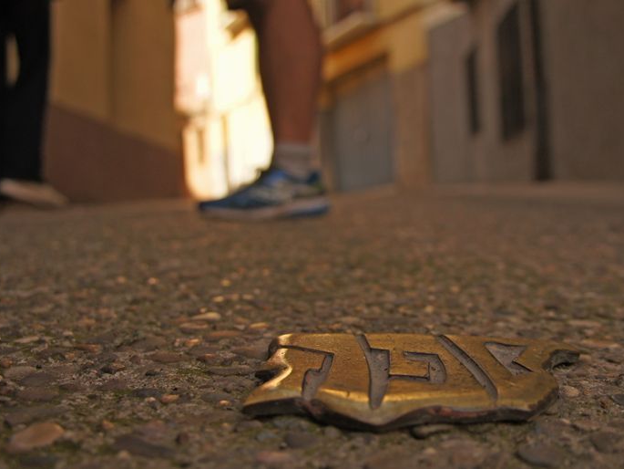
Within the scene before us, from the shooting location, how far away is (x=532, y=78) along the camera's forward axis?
5.81m

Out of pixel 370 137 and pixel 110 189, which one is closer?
pixel 110 189

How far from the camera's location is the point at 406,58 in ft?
35.9

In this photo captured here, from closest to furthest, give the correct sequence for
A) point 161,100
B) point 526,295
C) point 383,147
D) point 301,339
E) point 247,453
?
point 247,453
point 301,339
point 526,295
point 161,100
point 383,147

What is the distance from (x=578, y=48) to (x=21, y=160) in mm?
3973

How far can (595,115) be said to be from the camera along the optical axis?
461 centimetres

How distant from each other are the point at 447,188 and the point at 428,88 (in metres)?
4.45

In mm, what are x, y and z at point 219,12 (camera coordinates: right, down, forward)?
(-2298, -5539, 16061)

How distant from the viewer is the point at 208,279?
46.5 inches

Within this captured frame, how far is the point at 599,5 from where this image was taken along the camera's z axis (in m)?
4.39

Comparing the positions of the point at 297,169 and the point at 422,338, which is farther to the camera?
the point at 297,169

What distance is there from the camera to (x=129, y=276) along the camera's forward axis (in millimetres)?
1187

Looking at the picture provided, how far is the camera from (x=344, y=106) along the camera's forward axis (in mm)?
12951

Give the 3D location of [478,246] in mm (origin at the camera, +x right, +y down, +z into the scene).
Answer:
(428, 32, 1656)

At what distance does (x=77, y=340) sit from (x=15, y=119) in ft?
6.74

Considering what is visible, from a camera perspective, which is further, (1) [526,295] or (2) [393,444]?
(1) [526,295]

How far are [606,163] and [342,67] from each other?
8.68 metres

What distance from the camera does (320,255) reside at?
4.82 feet

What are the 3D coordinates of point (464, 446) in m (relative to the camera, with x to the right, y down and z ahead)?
(0.13, 0.18, 0.53)

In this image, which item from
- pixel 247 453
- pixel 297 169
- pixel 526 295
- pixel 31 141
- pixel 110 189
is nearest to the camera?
pixel 247 453

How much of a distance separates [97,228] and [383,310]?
3.97ft

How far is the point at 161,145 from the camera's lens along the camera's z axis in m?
7.26

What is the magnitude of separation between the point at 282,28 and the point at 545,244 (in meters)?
0.97
